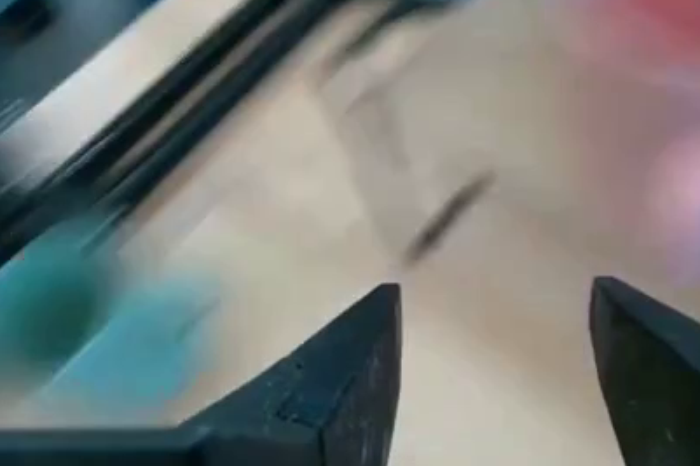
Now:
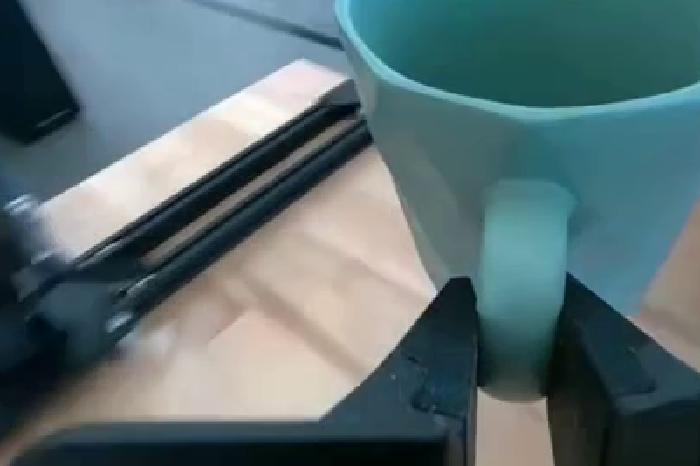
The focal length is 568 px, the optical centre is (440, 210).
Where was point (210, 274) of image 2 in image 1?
[167, 185]
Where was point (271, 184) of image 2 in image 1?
[216, 83]
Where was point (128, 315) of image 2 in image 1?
[102, 229]
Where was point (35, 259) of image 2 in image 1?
[9, 187]
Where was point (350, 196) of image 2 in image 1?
[296, 84]
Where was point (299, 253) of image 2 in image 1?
[252, 150]
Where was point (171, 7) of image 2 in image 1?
out of view
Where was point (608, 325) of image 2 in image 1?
on the gripper
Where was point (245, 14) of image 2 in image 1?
out of view
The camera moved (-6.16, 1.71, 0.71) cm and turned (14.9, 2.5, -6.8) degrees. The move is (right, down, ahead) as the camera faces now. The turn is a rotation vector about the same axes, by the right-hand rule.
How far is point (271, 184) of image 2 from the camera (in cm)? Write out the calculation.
Match in image 1: (216, 83)
Lens distortion: small
With the camera's turn undone = (216, 83) rotated by (-14.9, -2.5, 6.8) degrees = (202, 205)
Shift in x = 202 - 271 = -69 px
Pixels from centre = 202 - 440 = -238 px
Depth = (focal length * move right - pixels from centre * move ahead) / shift = (568 * (-6.16) - (-238) * 0.71) / (-69) = (-3498.88 - (-168.98)) / (-69) = -3329.9 / (-69) = 48.3 cm
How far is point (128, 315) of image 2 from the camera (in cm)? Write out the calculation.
Match in image 1: (102, 229)
Lens distortion: small
With the camera's turn undone = (102, 229) rotated by (-14.9, -2.5, 6.8) degrees = (46, 339)
Shift in x = 46 - 128 = -82 px
Pixels from centre = 46 - 440 = -394 px
Depth = (focal length * move right - pixels from centre * move ahead) / shift = (568 * (-6.16) - (-394) * 0.71) / (-82) = (-3498.88 - (-279.74)) / (-82) = -3219.14 / (-82) = 39.3 cm
